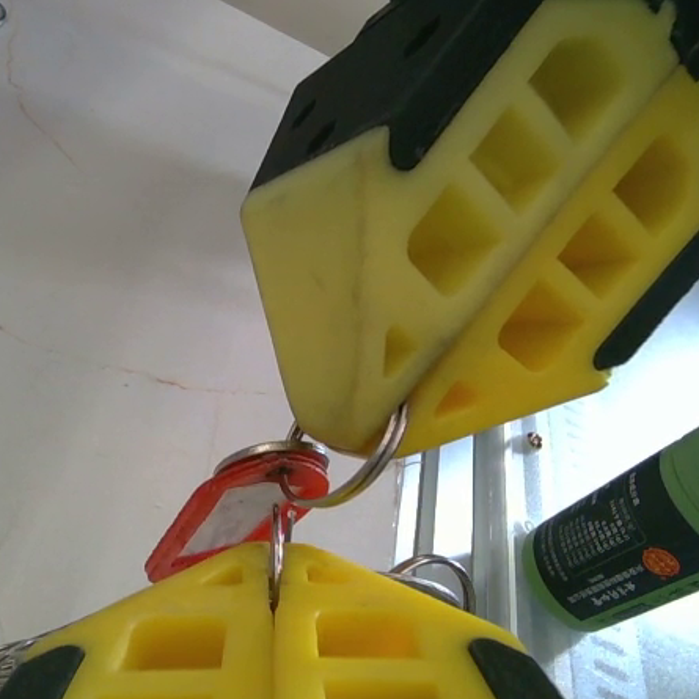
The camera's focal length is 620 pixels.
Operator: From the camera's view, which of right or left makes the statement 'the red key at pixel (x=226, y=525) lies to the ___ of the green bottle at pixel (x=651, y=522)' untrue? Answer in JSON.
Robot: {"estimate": "right"}
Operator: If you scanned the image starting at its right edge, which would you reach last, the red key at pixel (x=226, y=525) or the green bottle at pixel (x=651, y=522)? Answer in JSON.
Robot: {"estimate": "the red key"}
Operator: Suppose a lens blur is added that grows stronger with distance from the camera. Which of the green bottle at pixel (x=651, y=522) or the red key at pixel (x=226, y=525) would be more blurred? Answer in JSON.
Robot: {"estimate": "the green bottle"}
